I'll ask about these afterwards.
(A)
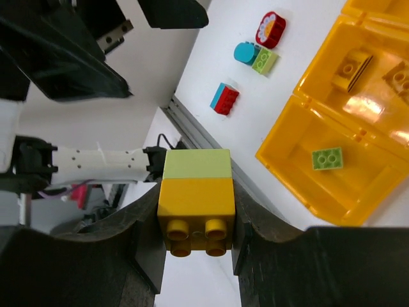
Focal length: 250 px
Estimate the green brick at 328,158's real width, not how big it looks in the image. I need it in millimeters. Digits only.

45

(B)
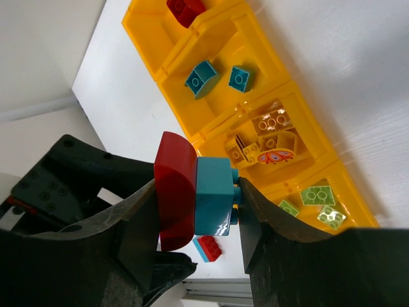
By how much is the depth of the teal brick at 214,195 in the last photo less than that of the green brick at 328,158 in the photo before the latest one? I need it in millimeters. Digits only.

266

